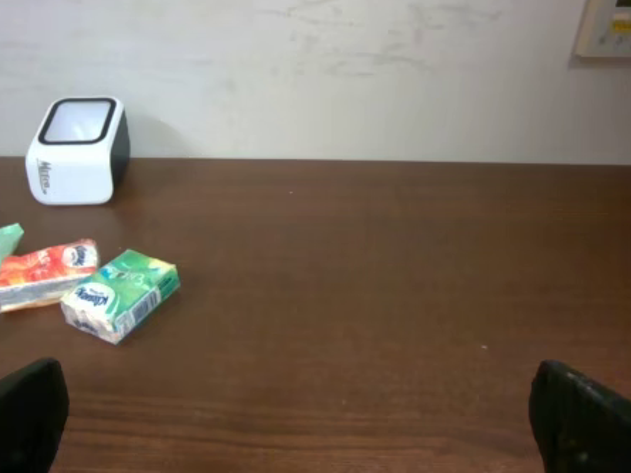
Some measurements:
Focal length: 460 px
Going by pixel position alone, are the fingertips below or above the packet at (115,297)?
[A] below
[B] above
A

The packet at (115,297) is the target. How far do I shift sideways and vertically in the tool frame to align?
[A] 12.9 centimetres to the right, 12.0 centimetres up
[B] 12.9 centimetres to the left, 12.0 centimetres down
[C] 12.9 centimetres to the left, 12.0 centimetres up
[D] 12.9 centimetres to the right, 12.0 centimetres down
B

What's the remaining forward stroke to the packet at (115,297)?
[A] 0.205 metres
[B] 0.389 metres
A

